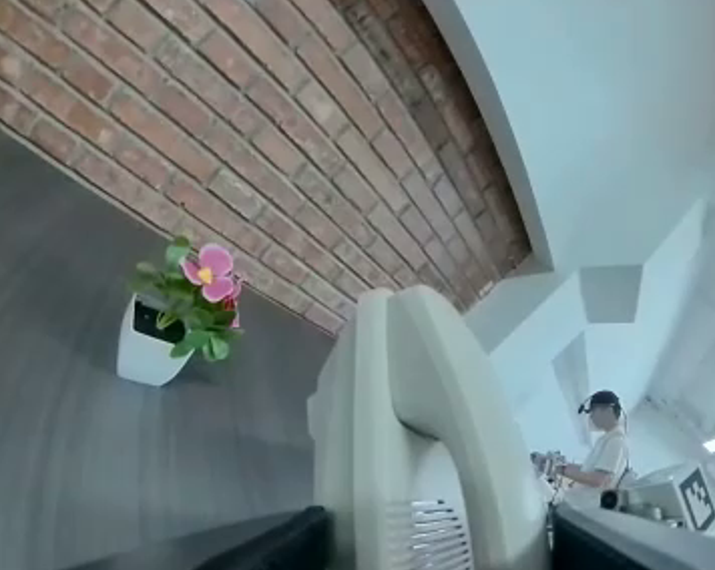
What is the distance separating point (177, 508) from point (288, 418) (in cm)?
22.2

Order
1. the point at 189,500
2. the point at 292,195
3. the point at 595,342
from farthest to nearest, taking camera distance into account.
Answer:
the point at 595,342 → the point at 292,195 → the point at 189,500

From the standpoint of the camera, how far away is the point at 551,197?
28.71 inches

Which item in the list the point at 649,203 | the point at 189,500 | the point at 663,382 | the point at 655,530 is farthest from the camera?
the point at 663,382

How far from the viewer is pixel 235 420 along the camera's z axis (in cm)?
34.9

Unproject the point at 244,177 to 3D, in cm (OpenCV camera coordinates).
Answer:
(-22.7, -21.6, 61.8)

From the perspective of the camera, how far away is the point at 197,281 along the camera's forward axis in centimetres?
27.8

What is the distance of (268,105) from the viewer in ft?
1.87

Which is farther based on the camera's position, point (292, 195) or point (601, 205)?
point (601, 205)

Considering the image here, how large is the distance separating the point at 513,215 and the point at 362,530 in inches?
39.17

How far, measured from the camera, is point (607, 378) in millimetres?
1702

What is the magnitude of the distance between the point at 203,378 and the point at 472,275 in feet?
2.75

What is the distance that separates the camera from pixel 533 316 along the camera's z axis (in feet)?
2.85

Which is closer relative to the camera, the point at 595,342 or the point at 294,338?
the point at 294,338

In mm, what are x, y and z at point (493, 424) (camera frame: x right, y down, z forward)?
(42, 43, 81)

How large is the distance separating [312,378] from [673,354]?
4.38m

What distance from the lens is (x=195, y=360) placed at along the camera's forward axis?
0.39 metres

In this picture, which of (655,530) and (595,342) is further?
(595,342)

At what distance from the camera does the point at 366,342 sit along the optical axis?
0.11m

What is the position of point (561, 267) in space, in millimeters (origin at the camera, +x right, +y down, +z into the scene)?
(669, -87, 879)

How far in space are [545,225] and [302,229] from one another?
0.65m

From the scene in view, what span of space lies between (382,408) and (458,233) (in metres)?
0.84

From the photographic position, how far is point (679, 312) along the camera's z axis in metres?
1.80
